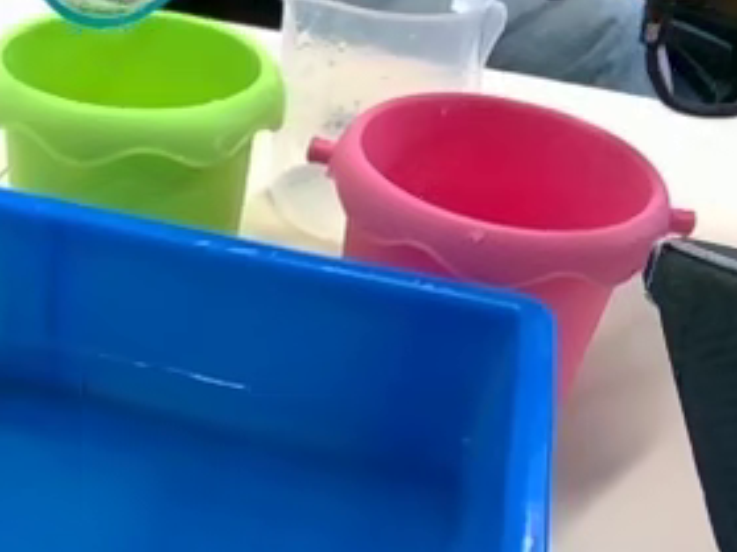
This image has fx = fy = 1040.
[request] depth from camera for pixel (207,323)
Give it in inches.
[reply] 12.5 in
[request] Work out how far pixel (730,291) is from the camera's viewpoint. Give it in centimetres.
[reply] 8.8 cm
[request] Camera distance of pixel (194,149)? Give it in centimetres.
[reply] 34.8 cm
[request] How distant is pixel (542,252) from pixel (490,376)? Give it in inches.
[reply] 1.6 in
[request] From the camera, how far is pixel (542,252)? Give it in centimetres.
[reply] 31.4 cm
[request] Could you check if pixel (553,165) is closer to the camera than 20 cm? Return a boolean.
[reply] false
